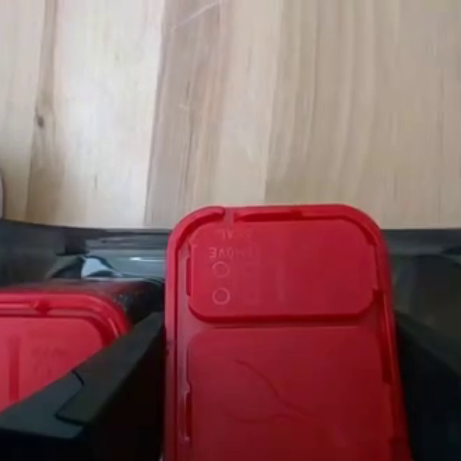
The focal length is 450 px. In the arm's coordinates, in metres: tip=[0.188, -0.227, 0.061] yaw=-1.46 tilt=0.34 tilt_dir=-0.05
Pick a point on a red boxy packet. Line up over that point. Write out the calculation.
Red boxy packet: at (281, 377)
Going straight down, the gripper lands at: (268, 334)
Gap right in the image ≈ 0.000 m
Gap up in the image ≈ -0.004 m
Image right, in the arm's axes = (cos(yaw), sin(yaw)) = (cos(-1.46), sin(-1.46)) = (0.111, -0.994)
Image up, in the arm's axes = (-sin(yaw), cos(yaw)) = (0.994, 0.111)
Move = gap right × image right + gap up × image up = 0.000 × (0.111, -0.994) + (-0.004) × (0.994, 0.111) = (-0.004, 0.000) m
Goal = tip + move = (0.188, -0.227) + (-0.004, 0.000) = (0.184, -0.227) m
Distance to move = √((-0.004)² + 0.000²) = 0.004 m
Lined up to begin with (within 0.02 m)? 0.004 < 0.02, so yes
